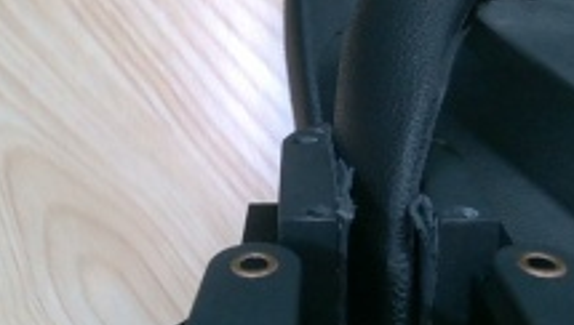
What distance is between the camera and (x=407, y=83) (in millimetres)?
90

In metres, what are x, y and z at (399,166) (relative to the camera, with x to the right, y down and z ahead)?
(0.017, 0.001, 0.087)

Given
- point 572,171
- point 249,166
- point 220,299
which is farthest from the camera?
point 249,166

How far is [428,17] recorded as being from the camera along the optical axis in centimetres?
9.4

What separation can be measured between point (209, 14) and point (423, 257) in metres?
0.15

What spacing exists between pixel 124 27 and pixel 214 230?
90 mm

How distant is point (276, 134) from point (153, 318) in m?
0.06

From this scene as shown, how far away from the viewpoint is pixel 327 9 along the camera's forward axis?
0.529 feet

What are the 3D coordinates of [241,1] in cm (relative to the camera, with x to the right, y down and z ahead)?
(-1.6, -5.8, 20.6)

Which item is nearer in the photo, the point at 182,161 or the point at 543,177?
the point at 543,177

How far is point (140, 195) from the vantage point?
0.18 meters

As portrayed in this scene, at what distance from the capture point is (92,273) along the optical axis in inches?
6.71

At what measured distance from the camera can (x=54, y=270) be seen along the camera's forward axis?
174 millimetres

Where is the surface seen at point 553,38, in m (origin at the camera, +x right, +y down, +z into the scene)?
(0.061, -0.028, 0.128)

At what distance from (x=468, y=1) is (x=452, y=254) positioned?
45mm

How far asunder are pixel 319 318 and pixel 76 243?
11.7 centimetres

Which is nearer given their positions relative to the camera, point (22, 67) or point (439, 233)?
point (439, 233)

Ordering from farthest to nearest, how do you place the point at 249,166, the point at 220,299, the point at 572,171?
the point at 249,166, the point at 572,171, the point at 220,299

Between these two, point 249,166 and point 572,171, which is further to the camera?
point 249,166

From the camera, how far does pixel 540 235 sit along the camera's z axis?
0.12m

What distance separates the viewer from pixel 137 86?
19.8 cm

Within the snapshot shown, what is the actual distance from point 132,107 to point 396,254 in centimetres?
13.4

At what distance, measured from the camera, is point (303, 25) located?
16.0 centimetres
